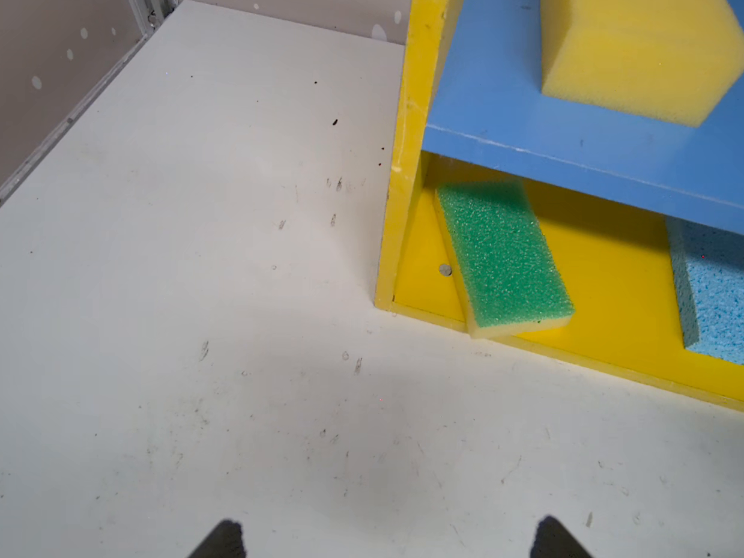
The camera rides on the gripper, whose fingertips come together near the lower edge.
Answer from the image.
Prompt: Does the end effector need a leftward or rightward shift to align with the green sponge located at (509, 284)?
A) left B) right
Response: B)

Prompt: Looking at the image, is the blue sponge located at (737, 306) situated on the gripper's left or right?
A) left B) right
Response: B)

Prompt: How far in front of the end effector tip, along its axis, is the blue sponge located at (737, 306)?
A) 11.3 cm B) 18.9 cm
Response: B)

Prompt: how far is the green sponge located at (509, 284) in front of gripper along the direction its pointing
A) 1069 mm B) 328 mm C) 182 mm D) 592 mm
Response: C)

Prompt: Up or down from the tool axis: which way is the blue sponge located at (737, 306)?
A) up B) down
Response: B)

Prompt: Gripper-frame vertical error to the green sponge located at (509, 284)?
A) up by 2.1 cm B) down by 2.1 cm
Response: B)

